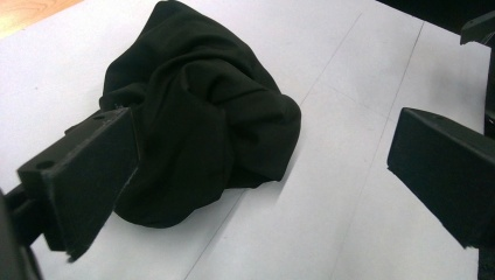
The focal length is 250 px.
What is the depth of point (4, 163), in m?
0.203
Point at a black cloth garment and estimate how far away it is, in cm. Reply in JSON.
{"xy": [217, 119], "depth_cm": 15.6}
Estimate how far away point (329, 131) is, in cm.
26.9
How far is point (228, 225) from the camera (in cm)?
20.3
